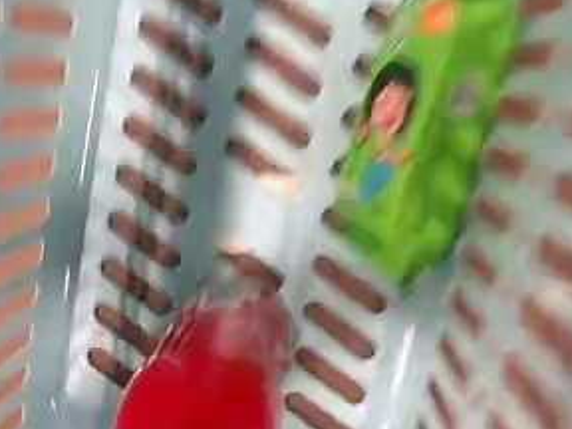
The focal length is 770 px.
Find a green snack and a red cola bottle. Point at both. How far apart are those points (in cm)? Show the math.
Green snack: at (424, 124), depth ~ 27.8 cm
Red cola bottle: at (195, 420), depth ~ 20.1 cm
Gap across the image ~ 11.6 cm
Depth gap = 27.8 - 20.1 = 7.7 cm
Straight-line distance = sqrt(gap across the image**2 + depth gap**2) = sqrt(11.6**2 + 7.7**2) = 13.9 cm
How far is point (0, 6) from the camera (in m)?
0.253
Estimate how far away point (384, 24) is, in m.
0.318
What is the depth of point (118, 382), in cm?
36.1
